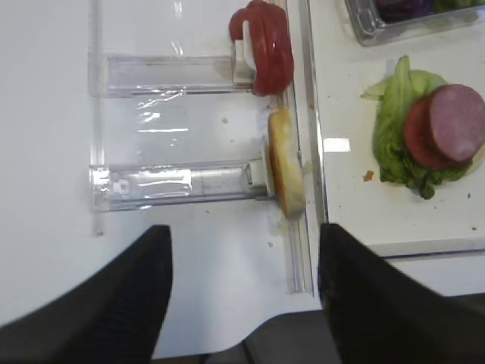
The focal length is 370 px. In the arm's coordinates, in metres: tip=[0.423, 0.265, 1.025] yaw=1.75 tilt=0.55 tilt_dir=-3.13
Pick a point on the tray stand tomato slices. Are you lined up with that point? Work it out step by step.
Tray stand tomato slices: at (264, 45)
Where the gripper would land: (217, 236)
Gap right in the picture: about 0.035 m
Gap up in the picture: about 0.152 m
Picture right, in the arm's axes = (cos(yaw), sin(yaw)) = (cos(1.75), sin(1.75)) = (-0.178, 0.984)
Picture up, in the arm's axes = (-sin(yaw), cos(yaw)) = (-0.984, -0.178)
Move = gap right * picture right + gap up * picture up = 0.035 * (-0.178, 0.984) + 0.152 * (-0.984, -0.178) = (-0.156, 0.007) m
Goal = tip + move = (0.423, 0.265) + (-0.156, 0.007) = (0.267, 0.272) m
Distance to move = sqrt((-0.156)^2 + 0.007^2) = 0.156 m
Lined up (within 0.02 m)? 0.156 >= 0.02, so no
